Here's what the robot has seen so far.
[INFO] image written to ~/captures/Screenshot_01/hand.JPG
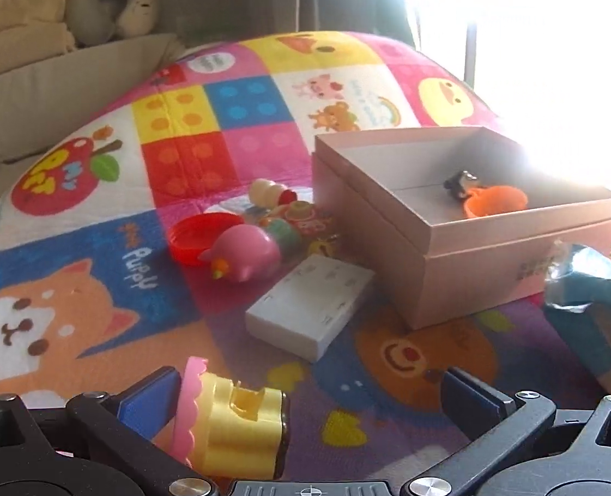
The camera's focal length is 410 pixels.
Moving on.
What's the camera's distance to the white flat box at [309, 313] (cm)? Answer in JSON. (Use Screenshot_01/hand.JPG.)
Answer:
{"estimate_cm": 22.3}
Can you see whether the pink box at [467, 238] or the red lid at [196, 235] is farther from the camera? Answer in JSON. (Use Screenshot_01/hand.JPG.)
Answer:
{"estimate": "red lid"}
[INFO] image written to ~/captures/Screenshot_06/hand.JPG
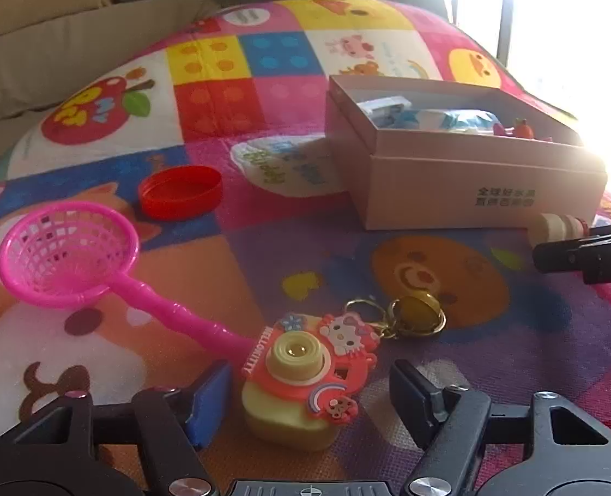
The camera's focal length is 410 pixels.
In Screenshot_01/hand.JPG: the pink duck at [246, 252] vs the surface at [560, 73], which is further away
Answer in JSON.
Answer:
{"estimate": "surface at [560, 73]"}
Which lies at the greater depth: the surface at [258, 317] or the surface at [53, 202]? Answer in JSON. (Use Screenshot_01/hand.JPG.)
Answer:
{"estimate": "surface at [53, 202]"}
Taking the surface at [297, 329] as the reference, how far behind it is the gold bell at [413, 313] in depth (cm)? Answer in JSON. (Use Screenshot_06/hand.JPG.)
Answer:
{"estimate_cm": 3.0}
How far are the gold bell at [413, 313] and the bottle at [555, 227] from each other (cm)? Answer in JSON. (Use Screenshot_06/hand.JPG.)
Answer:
{"estimate_cm": 13.0}
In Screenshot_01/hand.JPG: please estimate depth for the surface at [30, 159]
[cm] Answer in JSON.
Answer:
{"estimate_cm": 93.4}
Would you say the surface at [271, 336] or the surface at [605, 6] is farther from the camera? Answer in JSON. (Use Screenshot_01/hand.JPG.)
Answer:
{"estimate": "surface at [605, 6]"}
